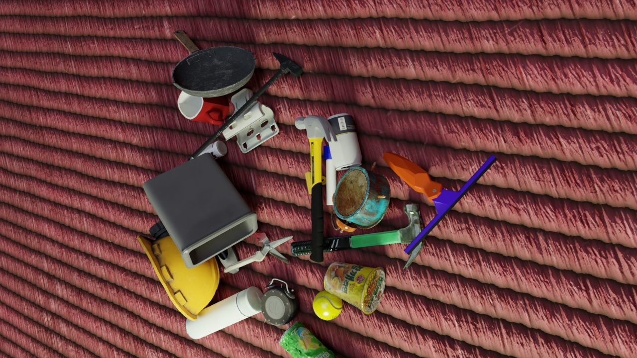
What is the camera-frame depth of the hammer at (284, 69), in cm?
106.4
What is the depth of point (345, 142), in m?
0.960
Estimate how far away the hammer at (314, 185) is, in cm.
99.9
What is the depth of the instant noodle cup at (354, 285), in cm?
97.2
